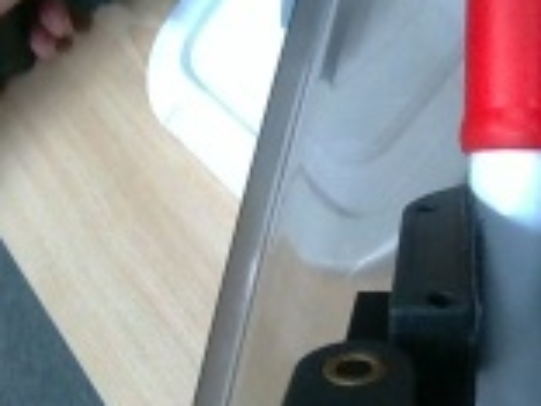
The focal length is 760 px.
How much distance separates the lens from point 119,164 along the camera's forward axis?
37.5 centimetres

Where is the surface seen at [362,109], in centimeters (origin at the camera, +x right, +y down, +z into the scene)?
(3.6, -3.6, 29.4)

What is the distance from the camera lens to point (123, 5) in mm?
403

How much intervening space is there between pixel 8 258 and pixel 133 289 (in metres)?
1.144

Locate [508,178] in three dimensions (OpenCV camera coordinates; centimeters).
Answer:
(3.0, -0.3, 9.2)

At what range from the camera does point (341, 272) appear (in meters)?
0.283

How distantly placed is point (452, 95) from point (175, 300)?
14.6cm

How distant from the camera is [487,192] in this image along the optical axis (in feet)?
0.309

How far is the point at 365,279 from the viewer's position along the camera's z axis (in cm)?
27.7

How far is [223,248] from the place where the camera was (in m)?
0.326

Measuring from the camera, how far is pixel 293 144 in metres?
0.160

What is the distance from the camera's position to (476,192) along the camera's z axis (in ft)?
0.318

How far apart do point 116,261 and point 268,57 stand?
0.115 metres

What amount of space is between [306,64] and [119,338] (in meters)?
0.218

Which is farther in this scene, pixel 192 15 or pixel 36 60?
pixel 36 60

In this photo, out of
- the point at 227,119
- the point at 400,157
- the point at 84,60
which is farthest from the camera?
the point at 84,60

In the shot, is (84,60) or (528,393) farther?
(84,60)

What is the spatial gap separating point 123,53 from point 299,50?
0.248m

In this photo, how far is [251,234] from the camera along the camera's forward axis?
0.157m

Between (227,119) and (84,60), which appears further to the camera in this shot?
(84,60)

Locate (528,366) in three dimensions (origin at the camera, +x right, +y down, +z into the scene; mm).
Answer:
(32, 21, 91)

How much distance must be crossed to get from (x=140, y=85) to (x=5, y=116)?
0.092 metres

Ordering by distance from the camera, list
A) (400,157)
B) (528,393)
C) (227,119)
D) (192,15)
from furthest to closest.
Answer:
1. (192,15)
2. (227,119)
3. (400,157)
4. (528,393)
